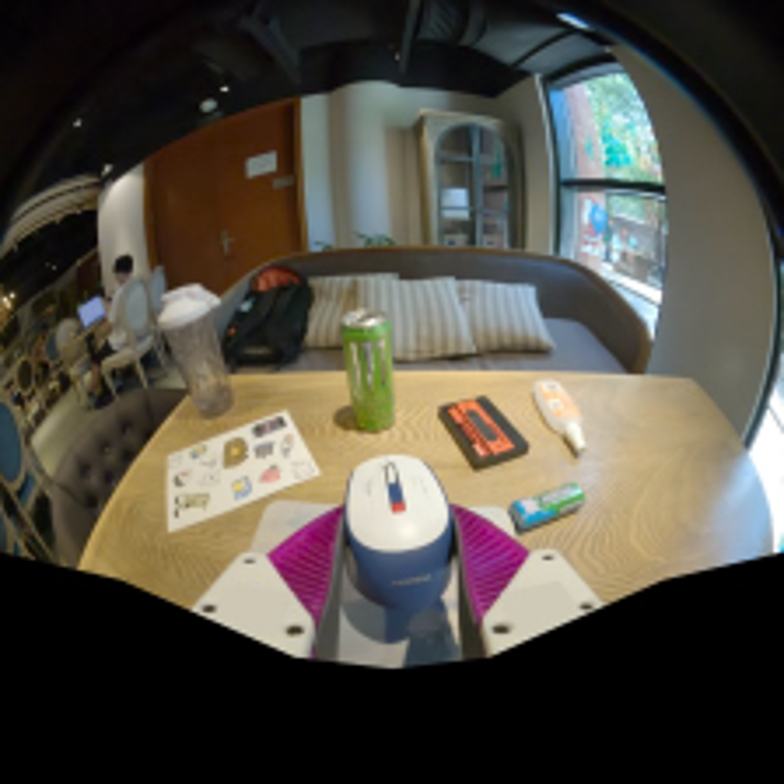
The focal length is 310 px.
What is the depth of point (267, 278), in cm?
140.0
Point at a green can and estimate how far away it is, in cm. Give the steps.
Position in the image: (365, 337)
Edges: (349, 370), (391, 368)
Span in the image = √((391 − 349)² + (370 − 368)²) = 42 px
Physical span ≈ 5.1 cm
Depth = focal length × physical span / span in the image = 310 × 5.1 / 42 = 37.6 cm
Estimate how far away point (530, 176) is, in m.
1.85
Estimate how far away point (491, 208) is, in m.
2.25
